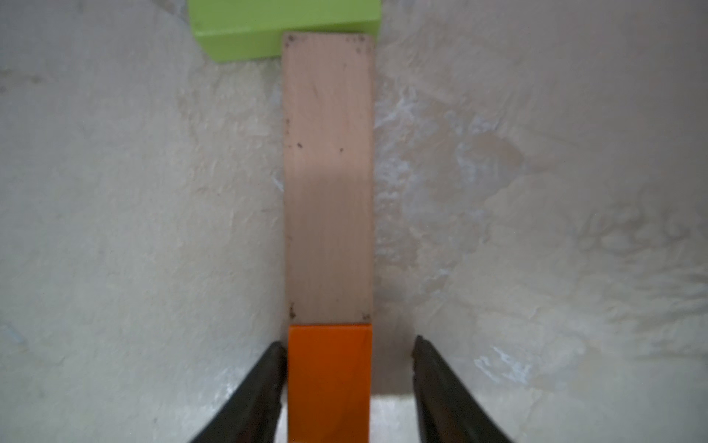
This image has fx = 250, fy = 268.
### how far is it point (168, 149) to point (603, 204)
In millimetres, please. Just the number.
174

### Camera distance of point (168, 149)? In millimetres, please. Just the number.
92

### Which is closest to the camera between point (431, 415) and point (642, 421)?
point (431, 415)

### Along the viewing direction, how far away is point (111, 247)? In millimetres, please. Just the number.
92

